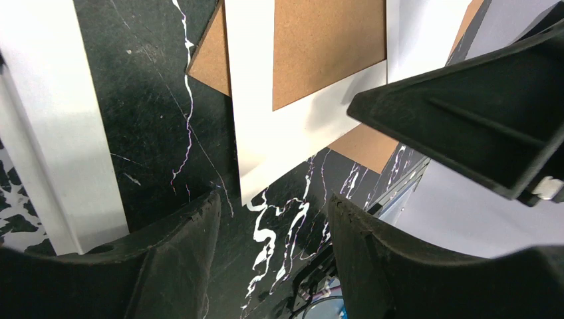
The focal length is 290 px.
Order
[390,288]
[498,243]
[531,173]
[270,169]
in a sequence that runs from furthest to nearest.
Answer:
[498,243], [270,169], [531,173], [390,288]

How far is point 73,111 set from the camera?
0.077m

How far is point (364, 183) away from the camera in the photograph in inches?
13.29

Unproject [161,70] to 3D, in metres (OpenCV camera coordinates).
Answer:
(-0.039, -0.032, 0.098)

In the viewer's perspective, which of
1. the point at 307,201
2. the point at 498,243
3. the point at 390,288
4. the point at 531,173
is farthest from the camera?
the point at 498,243

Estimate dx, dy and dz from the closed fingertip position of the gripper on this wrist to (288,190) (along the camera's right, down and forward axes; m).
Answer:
(0.011, 0.002, 0.057)

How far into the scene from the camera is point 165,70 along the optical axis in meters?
0.099

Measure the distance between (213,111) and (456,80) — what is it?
0.361 feet

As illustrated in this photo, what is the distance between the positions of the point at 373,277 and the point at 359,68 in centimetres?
15.0

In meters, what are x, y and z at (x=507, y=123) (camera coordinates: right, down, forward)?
(0.099, -0.017, 0.122)

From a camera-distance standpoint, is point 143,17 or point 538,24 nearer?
point 143,17

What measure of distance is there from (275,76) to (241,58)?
0.078 feet

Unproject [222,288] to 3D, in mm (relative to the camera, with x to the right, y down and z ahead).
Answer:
(-39, 91, 207)

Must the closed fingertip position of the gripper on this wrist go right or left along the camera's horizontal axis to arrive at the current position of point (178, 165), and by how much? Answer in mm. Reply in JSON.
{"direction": "left", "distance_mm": 40}

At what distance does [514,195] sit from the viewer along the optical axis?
0.116 meters

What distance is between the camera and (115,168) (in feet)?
0.336

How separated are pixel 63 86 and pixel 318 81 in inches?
4.88

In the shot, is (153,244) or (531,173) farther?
(531,173)

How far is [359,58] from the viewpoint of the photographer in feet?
0.612

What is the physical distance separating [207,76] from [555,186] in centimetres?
14.6

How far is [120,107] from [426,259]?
98 mm

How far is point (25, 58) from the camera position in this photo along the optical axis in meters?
0.069

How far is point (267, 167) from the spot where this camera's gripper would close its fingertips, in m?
0.027

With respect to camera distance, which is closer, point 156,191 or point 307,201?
point 156,191

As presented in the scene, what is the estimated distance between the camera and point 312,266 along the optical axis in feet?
1.106

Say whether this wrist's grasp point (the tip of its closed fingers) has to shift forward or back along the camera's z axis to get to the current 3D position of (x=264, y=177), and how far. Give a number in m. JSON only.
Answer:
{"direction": "forward", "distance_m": 0.025}

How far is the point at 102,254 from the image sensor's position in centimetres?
6.7
